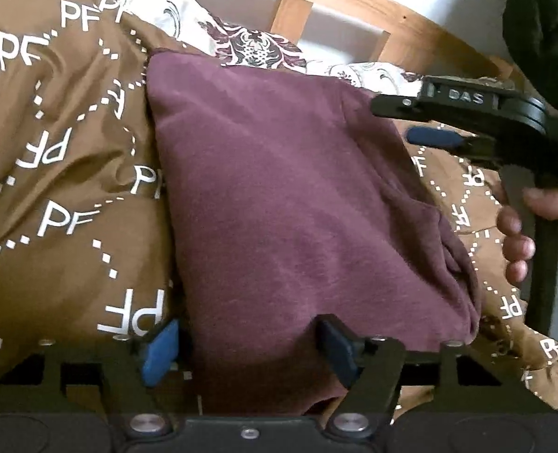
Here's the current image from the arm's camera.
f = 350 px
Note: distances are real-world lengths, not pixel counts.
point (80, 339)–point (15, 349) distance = 3.5 cm
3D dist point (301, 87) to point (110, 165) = 15.7 cm
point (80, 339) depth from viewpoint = 13.8 cm
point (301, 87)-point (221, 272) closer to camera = Point (221, 272)
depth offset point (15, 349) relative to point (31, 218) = -4.5 cm
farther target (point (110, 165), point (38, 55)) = Point (110, 165)
